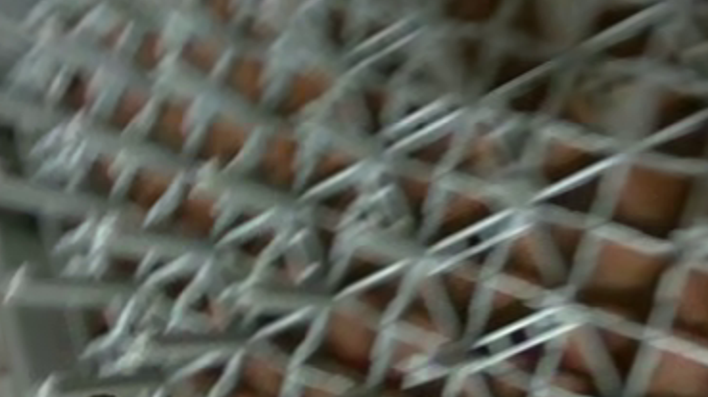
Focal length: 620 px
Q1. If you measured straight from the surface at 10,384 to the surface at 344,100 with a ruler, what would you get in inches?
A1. 8.6

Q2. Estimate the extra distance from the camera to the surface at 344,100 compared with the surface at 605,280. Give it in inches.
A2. 2.4

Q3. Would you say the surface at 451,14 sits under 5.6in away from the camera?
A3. no

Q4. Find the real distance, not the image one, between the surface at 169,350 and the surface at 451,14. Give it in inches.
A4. 9.0

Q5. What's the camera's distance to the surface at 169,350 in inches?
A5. 13.4

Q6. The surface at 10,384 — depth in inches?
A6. 12.7

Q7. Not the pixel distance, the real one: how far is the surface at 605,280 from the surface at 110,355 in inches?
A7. 10.6

